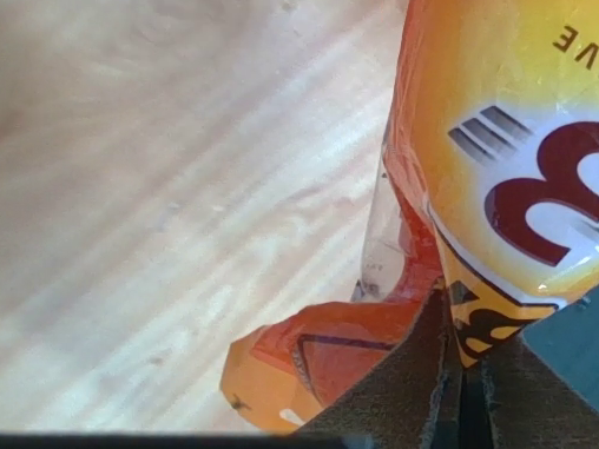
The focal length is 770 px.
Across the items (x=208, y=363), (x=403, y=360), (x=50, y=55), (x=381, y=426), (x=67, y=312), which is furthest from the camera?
(x=208, y=363)

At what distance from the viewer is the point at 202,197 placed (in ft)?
0.915

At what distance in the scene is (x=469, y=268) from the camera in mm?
94

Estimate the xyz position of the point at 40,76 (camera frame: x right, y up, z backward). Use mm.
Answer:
(-76, 45, -250)

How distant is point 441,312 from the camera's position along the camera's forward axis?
116 mm

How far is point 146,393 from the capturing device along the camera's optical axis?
0.948 feet

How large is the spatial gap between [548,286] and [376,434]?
0.097 feet

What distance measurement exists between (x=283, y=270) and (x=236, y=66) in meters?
0.078

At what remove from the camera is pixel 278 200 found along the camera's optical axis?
0.290 meters

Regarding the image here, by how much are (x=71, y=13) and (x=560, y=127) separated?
0.198 meters

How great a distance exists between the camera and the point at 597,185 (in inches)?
3.36

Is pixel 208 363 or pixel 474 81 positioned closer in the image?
pixel 474 81

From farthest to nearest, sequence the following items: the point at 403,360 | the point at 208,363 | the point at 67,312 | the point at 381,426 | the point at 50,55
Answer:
the point at 208,363 → the point at 67,312 → the point at 50,55 → the point at 403,360 → the point at 381,426

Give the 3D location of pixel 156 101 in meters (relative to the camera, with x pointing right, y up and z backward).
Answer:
(-0.045, 0.040, -0.265)

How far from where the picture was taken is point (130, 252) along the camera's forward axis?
274mm

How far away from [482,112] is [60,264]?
0.666ft

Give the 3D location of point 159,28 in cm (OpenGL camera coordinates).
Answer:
(-4.3, 6.3, -26.0)

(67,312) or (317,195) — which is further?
(317,195)

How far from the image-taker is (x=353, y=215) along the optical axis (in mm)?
304

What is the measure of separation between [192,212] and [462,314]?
190 millimetres

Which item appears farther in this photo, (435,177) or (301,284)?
(301,284)

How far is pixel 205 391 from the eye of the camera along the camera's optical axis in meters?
0.297

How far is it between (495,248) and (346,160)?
207mm
